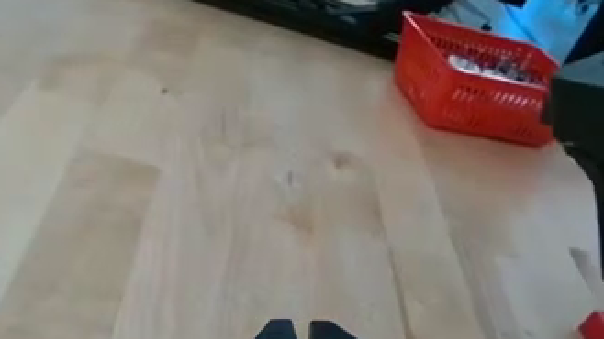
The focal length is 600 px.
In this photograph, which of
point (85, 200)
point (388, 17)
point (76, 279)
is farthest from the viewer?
point (388, 17)

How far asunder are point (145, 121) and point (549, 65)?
0.384m

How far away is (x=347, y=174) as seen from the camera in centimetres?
40.5

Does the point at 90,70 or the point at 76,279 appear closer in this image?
the point at 76,279

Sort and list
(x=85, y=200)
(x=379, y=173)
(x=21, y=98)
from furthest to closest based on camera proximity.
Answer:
(x=379, y=173)
(x=21, y=98)
(x=85, y=200)

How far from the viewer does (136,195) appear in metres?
0.313

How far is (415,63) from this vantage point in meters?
0.530

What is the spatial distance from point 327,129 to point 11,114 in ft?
0.714

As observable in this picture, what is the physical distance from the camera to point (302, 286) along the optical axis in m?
0.299

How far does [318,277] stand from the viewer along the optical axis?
0.310 m

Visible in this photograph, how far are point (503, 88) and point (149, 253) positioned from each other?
0.331 metres

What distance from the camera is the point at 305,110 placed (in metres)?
0.462

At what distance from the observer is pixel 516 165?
1.660 feet

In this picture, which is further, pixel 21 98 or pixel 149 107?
pixel 149 107

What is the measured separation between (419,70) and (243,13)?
0.574 ft

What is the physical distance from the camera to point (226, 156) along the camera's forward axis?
14.69 inches

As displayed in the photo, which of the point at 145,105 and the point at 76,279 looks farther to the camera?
the point at 145,105

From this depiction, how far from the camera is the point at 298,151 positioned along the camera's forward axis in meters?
0.408

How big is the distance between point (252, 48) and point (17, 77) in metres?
0.211

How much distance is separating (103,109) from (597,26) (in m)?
0.479

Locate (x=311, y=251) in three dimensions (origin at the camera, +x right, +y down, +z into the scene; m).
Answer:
(0.005, 0.045, 0.325)

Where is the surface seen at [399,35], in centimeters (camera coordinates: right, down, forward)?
(9.2, -12.8, 60.4)

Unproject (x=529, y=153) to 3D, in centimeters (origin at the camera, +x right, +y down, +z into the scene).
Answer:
(19.4, -1.3, 53.6)
